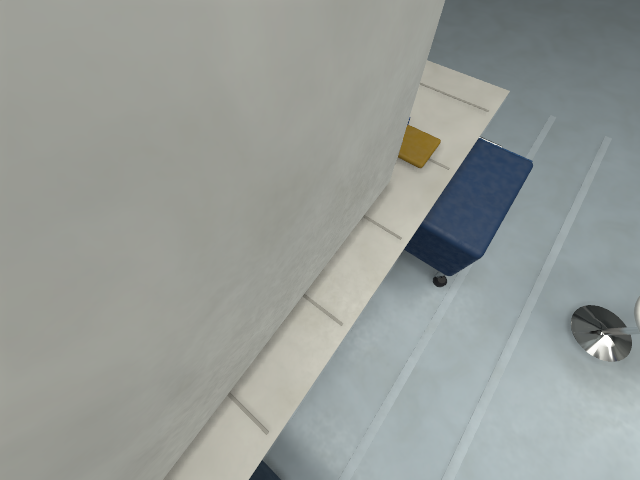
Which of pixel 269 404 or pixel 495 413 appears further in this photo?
pixel 495 413

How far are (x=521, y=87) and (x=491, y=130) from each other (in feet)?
2.387

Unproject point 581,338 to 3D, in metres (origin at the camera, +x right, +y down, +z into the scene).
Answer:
(1.844, 0.695, 1.819)

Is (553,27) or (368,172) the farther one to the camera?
(553,27)

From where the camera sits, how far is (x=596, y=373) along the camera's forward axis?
5.754 ft

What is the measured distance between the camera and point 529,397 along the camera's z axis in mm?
1729

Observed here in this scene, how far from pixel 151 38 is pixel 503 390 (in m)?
2.392

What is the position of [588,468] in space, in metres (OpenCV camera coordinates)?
(1.638, 1.394, 1.573)

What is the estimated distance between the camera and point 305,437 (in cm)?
173.3

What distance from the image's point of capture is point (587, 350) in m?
1.793

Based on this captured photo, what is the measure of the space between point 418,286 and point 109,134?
211.9cm

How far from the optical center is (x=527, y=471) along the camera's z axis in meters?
1.588

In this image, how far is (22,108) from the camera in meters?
0.185

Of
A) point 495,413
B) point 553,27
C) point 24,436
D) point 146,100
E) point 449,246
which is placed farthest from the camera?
point 553,27

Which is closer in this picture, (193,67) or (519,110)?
(193,67)

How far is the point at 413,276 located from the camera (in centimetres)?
209.0

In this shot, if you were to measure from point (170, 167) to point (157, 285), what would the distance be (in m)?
0.195

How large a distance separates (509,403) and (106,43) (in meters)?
2.435

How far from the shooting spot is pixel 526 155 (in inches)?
96.34

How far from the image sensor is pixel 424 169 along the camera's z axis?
1549mm

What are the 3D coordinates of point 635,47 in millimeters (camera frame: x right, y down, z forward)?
(3521, -2148, 2879)

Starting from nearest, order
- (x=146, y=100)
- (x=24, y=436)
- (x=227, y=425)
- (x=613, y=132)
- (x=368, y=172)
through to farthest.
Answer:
1. (x=146, y=100)
2. (x=24, y=436)
3. (x=368, y=172)
4. (x=227, y=425)
5. (x=613, y=132)

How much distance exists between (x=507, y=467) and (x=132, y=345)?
225.6cm
